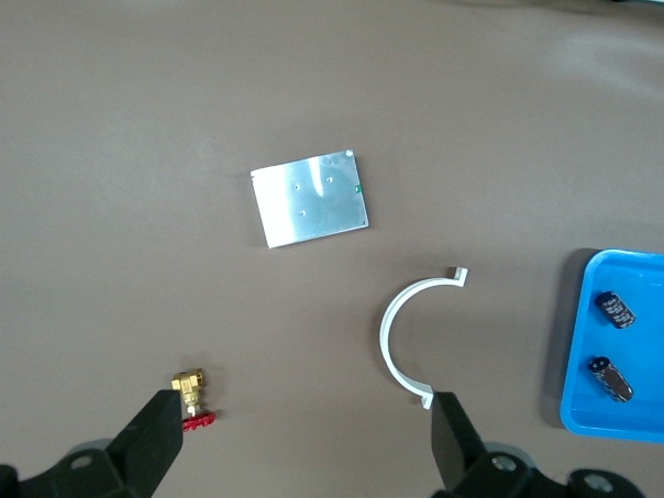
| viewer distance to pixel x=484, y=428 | 611 millimetres |
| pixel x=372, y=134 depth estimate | 570 millimetres |
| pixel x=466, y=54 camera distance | 568 millimetres |
